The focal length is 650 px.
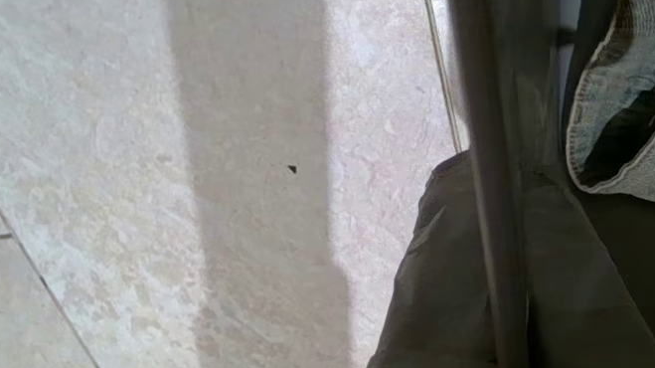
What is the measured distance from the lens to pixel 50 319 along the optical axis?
56.5cm

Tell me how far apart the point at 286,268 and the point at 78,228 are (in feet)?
0.512

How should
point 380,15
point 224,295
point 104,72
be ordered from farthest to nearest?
point 224,295
point 104,72
point 380,15

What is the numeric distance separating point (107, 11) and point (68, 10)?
0.026 meters

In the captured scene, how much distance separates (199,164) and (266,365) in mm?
182

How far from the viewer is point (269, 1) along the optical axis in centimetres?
38.8

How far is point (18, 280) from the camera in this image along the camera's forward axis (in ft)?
1.806

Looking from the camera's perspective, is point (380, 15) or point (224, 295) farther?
point (224, 295)

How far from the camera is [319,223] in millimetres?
455

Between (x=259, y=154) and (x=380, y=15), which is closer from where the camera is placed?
(x=380, y=15)

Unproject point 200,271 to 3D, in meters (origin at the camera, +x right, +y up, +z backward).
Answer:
(-0.092, -0.065, -0.501)

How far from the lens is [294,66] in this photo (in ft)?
1.324

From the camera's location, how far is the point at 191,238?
48.8 cm

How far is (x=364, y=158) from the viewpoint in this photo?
1.386 feet

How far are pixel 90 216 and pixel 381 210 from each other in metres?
0.214

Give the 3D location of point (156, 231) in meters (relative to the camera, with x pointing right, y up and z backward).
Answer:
(-0.121, -0.035, -0.492)

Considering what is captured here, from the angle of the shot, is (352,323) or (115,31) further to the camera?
(352,323)

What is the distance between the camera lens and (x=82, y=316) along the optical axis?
55.3 centimetres

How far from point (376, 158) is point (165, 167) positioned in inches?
5.75

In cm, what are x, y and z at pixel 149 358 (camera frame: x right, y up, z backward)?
(-14.5, -14.5, -56.0)

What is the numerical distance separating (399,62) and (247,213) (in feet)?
0.511

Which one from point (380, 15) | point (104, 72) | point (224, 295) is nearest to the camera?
point (380, 15)

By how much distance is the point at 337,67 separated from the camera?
39.7 centimetres
